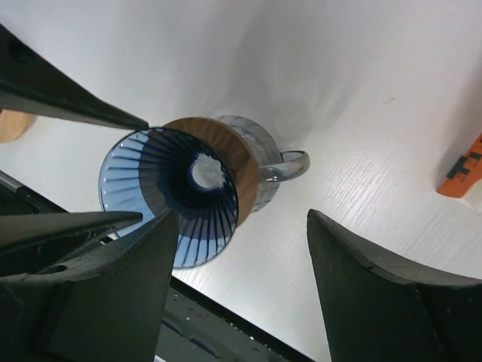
In the gripper's forward direction, the gap from the tips to the wooden collar at column 226, row 151 measures eight centimetres.
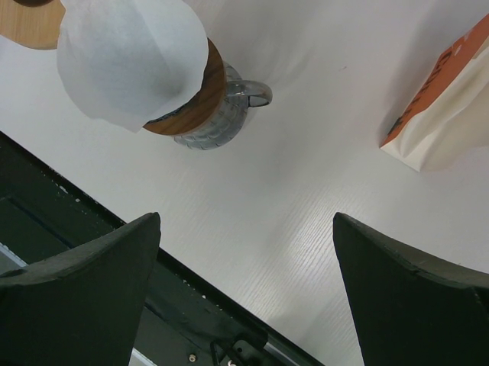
In the gripper's forward direction, the gap from the tips to the coffee filter at column 131, row 62 measures fifteen centimetres.
